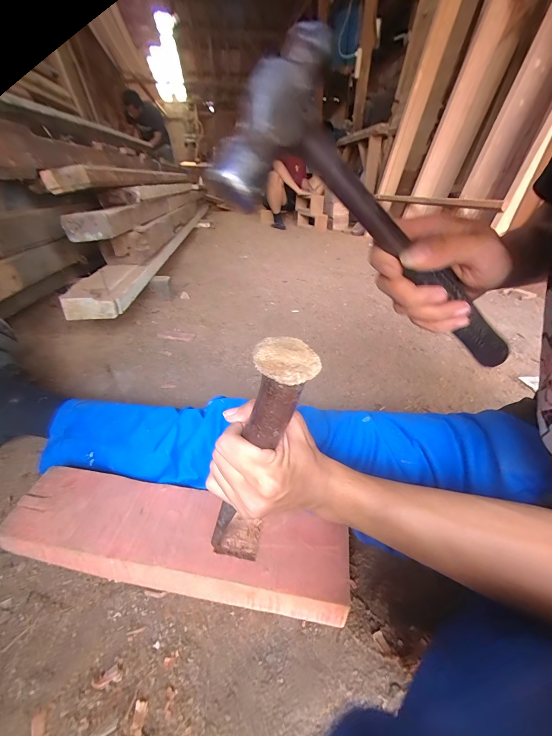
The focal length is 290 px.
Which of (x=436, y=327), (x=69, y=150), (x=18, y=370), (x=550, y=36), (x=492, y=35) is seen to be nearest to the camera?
(x=436, y=327)

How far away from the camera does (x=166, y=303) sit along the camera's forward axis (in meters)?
1.03

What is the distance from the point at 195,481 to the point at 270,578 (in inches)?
5.98

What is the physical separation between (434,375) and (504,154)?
1474mm

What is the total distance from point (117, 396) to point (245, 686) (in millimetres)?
529

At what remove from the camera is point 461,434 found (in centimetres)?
37.2

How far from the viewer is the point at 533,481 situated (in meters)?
0.27

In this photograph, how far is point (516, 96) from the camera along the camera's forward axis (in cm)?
134.7

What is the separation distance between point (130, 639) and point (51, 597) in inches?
4.30

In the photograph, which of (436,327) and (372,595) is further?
(372,595)

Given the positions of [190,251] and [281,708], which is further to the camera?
[190,251]

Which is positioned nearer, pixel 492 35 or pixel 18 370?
pixel 18 370

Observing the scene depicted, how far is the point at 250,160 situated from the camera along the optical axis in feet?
0.48

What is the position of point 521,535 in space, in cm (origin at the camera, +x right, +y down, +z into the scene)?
(16.2, 11.1, 19.4)

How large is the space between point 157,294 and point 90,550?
2.799ft

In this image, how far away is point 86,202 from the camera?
821 mm

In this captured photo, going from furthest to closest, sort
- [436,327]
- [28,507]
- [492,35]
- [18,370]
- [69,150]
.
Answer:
[492,35] → [69,150] → [18,370] → [28,507] → [436,327]

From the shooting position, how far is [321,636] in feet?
1.03

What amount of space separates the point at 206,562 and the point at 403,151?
2831mm

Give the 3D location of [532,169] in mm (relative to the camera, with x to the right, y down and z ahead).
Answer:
(1060, -818, 1214)

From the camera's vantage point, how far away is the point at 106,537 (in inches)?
13.45

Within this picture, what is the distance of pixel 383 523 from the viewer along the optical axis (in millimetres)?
229

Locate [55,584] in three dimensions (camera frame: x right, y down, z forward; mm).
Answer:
(-259, 255, 346)
